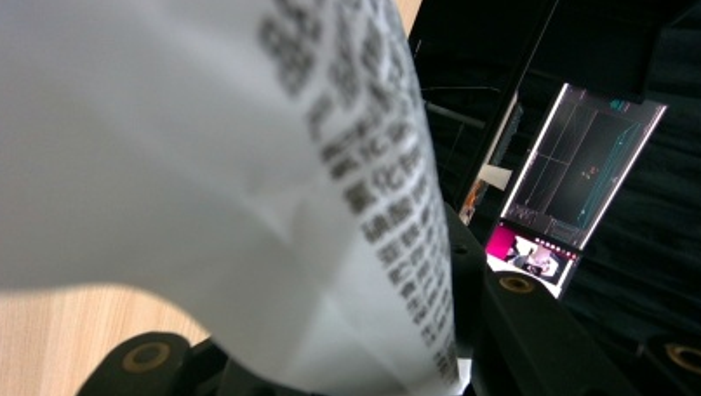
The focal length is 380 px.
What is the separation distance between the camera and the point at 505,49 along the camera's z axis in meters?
1.577

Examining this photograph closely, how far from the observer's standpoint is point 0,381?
0.198 metres

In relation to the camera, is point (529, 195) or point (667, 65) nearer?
point (529, 195)

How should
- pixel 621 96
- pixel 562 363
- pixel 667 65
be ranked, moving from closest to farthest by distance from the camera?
pixel 562 363
pixel 621 96
pixel 667 65

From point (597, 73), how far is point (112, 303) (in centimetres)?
157.9

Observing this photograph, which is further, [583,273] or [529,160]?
[583,273]

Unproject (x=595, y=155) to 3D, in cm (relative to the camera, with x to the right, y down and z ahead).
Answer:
(86.9, -15.1, 135.0)

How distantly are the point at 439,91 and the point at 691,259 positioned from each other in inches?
57.35

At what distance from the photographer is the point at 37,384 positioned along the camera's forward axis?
21.8cm

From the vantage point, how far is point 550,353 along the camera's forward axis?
0.060 meters

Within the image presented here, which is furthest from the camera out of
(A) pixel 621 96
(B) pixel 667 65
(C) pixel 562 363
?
(B) pixel 667 65

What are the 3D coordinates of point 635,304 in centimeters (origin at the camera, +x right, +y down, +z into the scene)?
(142.6, 53.6, 189.8)

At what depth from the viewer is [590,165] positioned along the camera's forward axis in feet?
4.450

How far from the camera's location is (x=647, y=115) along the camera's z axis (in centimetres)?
131.5

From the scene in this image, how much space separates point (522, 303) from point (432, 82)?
1878mm

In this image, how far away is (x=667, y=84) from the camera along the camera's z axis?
1777 mm

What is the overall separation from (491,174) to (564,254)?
0.468 m

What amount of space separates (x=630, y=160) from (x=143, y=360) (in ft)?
5.378

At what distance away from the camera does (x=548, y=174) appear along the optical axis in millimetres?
1388

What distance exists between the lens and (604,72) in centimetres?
133.2

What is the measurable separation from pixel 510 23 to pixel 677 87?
0.899m

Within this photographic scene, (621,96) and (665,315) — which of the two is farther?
(665,315)

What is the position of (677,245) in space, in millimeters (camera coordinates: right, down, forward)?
(1564, 230, 1823)
